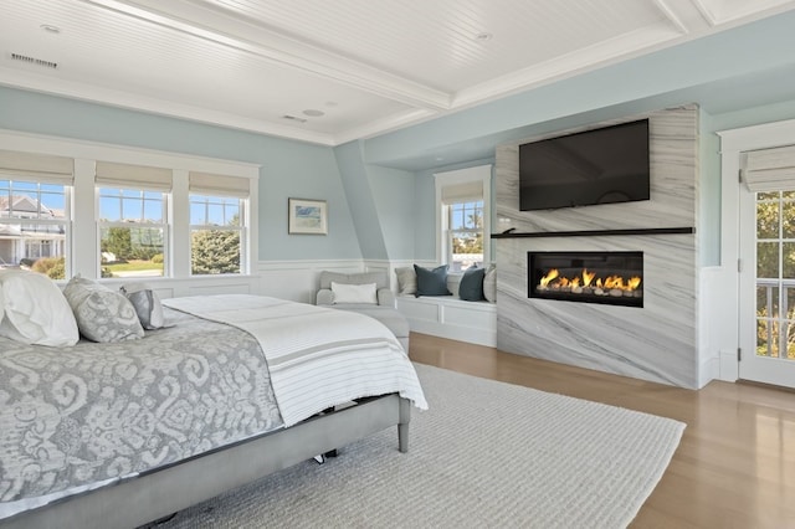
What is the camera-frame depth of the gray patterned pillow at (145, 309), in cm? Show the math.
Opposite edges: (131, 283), (161, 328)
Physical size parallel to the image plane ≈ 26.3 cm
Size in pixels = √((161 - 131)² + (328 - 283)²) = 54 px
Focal length ≈ 460 px
Distance = focal length · physical size / size in pixels = 460 · 26.3 / 54 = 224.0 cm
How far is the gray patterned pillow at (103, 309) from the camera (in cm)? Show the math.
Opposite edges: (66, 284), (144, 335)
Physical size parallel to the image plane ≈ 40.4 cm
Size in pixels = √((144 - 66)² + (335 - 284)²) = 93 px
Distance = focal length · physical size / size in pixels = 460 · 40.4 / 93 = 199.8 cm
